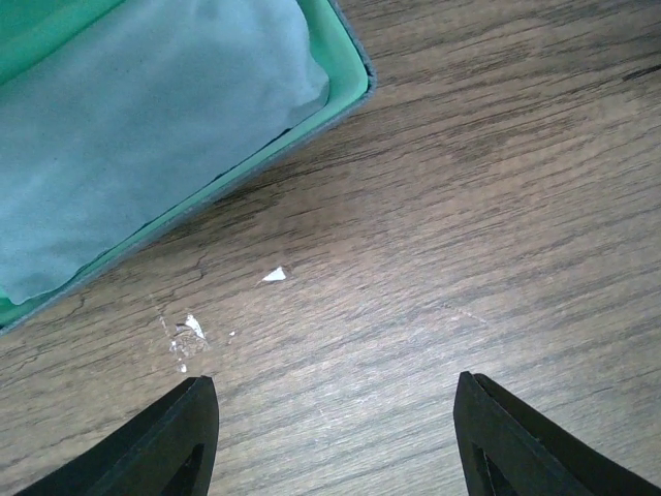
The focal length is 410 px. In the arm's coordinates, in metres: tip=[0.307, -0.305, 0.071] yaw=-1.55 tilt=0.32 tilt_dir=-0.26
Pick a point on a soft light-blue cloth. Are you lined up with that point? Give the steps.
Soft light-blue cloth: at (170, 90)
Where the gripper would land: (321, 320)
Gap right in the picture ≈ -0.050 m
Gap up in the picture ≈ 0.084 m
Picture right, in the arm's axes = (cos(yaw), sin(yaw)) = (cos(-1.55), sin(-1.55)) = (0.021, -1.000)
Picture up, in the arm's axes = (-sin(yaw), cos(yaw)) = (1.000, 0.021)
Move = gap right · picture right + gap up · picture up = -0.050 · (0.021, -1.000) + 0.084 · (1.000, 0.021) = (0.083, 0.052) m
Target = tip + move = (0.307, -0.305) + (0.083, 0.052) = (0.390, -0.253) m
Distance to move = √(0.083² + 0.052²) = 0.098 m
Lined up (within 0.02 m)? 0.098 ≥ 0.02, so no
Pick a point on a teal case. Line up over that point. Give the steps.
Teal case: at (338, 51)
Where the gripper would land: (321, 320)
Gap right in the picture ≈ 0.006 m
Gap up in the picture ≈ 0.095 m
Picture right, in the arm's axes = (cos(yaw), sin(yaw)) = (cos(-1.55), sin(-1.55)) = (0.021, -1.000)
Picture up, in the arm's axes = (-sin(yaw), cos(yaw)) = (1.000, 0.021)
Move = gap right · picture right + gap up · picture up = 0.006 · (0.021, -1.000) + 0.095 · (1.000, 0.021) = (0.095, -0.004) m
Target = tip + move = (0.307, -0.305) + (0.095, -0.004) = (0.402, -0.309) m
Distance to move = √(0.095² + (-0.004)²) = 0.095 m
Lined up already (within 0.02 m)? 0.095 ≥ 0.02, so no
